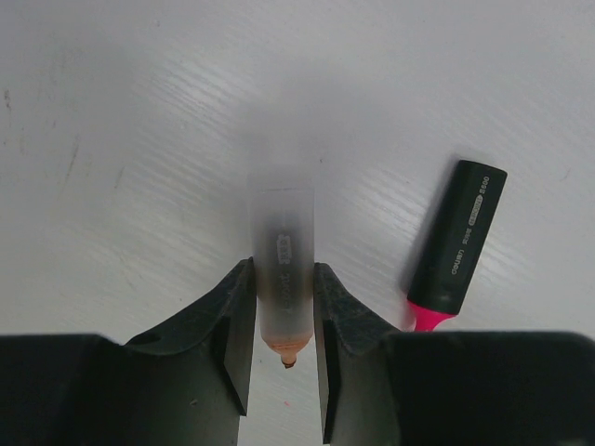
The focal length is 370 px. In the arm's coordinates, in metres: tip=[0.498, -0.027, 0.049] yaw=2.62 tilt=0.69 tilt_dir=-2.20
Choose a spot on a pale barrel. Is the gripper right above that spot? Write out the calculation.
Pale barrel: at (284, 233)
Going straight down, the gripper lands at: (285, 267)
Gap right in the image ≈ -0.002 m
Gap up in the image ≈ 0.019 m
Image right, in the arm's axes = (cos(yaw), sin(yaw)) = (cos(2.62), sin(2.62)) = (-0.867, 0.498)
Image up, in the arm's axes = (-sin(yaw), cos(yaw)) = (-0.498, -0.867)
Move = gap right · image right + gap up · image up = -0.002 · (-0.867, 0.498) + 0.019 · (-0.498, -0.867) = (-0.008, -0.017) m
Target = tip + move = (0.498, -0.027) + (-0.008, -0.017) = (0.490, -0.044) m
Distance to move = √((-0.008)² + (-0.017)²) = 0.019 m
Lined up (within 0.02 m)? 0.019 < 0.02, so yes
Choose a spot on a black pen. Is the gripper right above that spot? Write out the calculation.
Black pen: at (456, 237)
Going straight down, the gripper lands at: (285, 267)
Gap right in the image ≈ 0.079 m
Gap up in the image ≈ 0.006 m
Image right, in the arm's axes = (cos(yaw), sin(yaw)) = (cos(2.62), sin(2.62)) = (-0.867, 0.498)
Image up, in the arm's axes = (-sin(yaw), cos(yaw)) = (-0.498, -0.867)
Move = gap right · image right + gap up · image up = 0.079 · (-0.867, 0.498) + 0.006 · (-0.498, -0.867) = (-0.071, 0.034) m
Target = tip + move = (0.498, -0.027) + (-0.071, 0.034) = (0.427, 0.007) m
Distance to move = √((-0.071)² + 0.034²) = 0.079 m
Lined up (within 0.02 m)? 0.079 ≥ 0.02, so no
